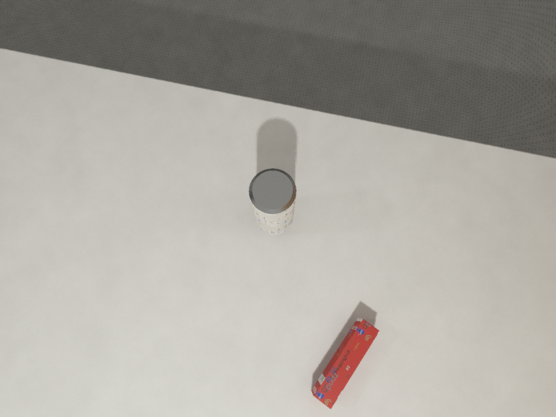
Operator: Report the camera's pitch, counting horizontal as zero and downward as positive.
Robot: 75°.
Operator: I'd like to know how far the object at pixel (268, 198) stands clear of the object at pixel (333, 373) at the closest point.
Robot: 6.0 inches.
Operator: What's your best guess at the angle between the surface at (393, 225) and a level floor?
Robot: 0°.
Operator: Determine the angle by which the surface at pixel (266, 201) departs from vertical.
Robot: 90°.
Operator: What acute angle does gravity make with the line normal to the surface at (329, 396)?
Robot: 0°.
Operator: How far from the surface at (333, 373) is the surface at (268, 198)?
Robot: 9.1 inches.
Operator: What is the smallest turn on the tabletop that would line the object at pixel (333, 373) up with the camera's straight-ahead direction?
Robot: 37°.
